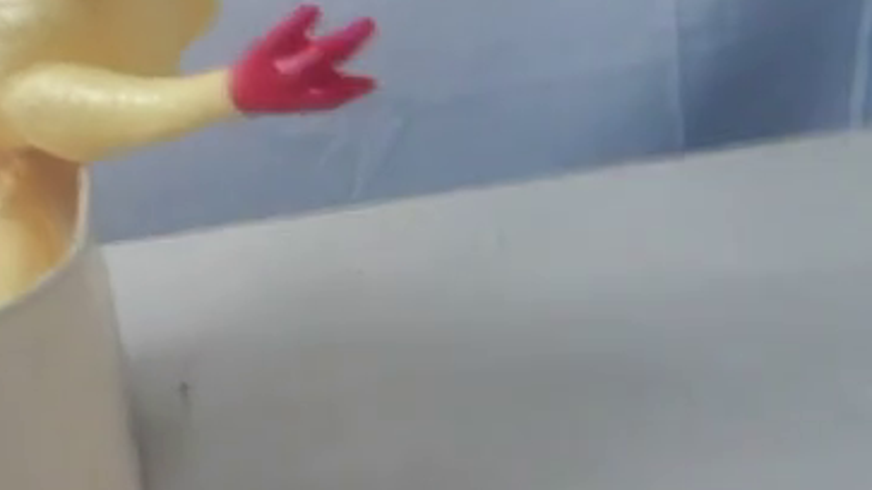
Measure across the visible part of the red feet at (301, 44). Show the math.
Physical span ≈ 2.5 cm
Endpoints: (300, 8), (304, 111)
Apparent span = sqrt((304 - 300)^2 + (111 - 8)^2) = 103 px
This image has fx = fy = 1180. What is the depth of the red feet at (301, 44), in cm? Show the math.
Depth = focal length * physical span / apparent span = 1180 * 2.5 / 103 = 28.6 cm
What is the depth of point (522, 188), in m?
0.691
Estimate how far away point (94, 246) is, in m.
0.361
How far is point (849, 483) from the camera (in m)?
0.432
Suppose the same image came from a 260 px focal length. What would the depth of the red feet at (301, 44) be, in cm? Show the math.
Depth = focal length * physical span / apparent span = 260 * 2.5 / 103 = 6.3 cm
